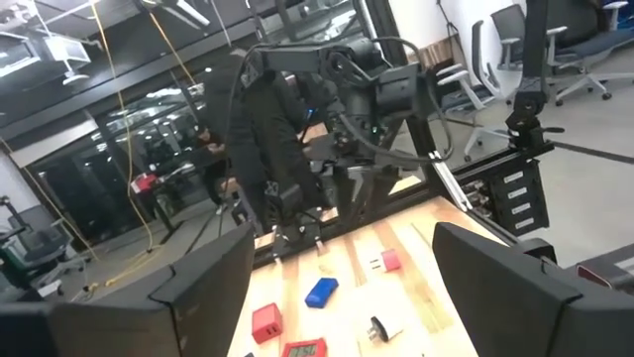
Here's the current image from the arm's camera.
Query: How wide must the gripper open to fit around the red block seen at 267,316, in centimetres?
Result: 5.2 centimetres
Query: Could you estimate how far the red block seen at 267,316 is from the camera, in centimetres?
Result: 55.2 centimetres
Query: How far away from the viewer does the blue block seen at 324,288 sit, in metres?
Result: 0.584 metres
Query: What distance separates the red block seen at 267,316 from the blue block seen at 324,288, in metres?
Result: 0.110 metres
